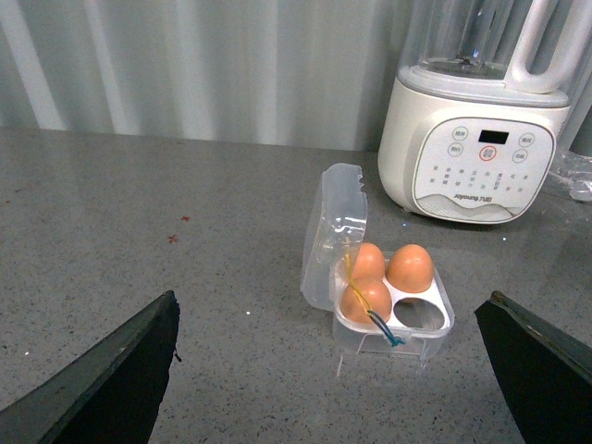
Sideways, where's the appliance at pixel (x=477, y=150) compared to the fingertips? Measure in inches.
Answer: 7.8 to the right
Sideways, where's the box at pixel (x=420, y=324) compared to the fingertips? Measure in inches.
Answer: 3.9 to the right
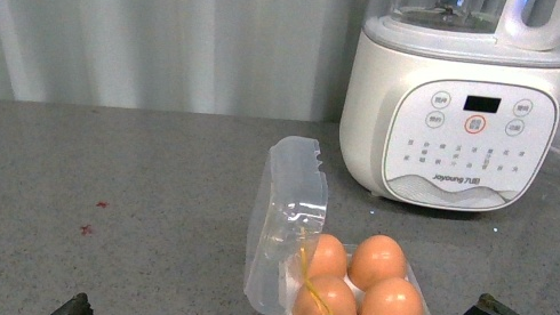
Sideways, where's the appliance compared to the fingertips? Measure in inches.
Answer: 8.2 to the right
Sideways, where's the box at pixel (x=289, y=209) compared to the fingertips? Measure in inches.
Answer: 0.8 to the right
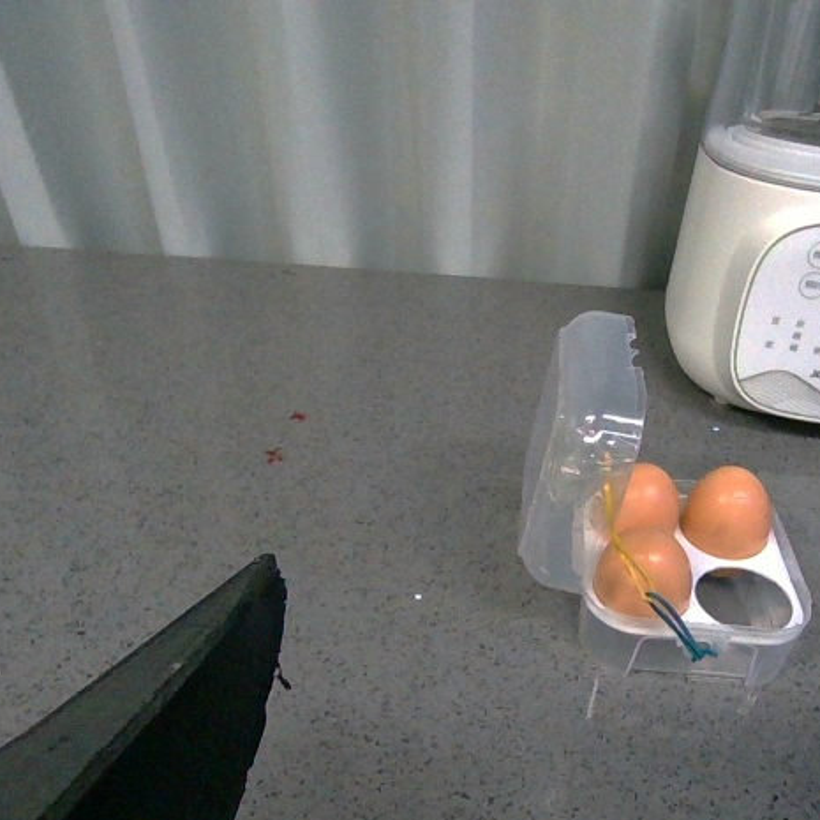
Sideways, where's the box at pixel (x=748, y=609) compared to the fingertips? Measure in inches.
Answer: 4.0 to the right
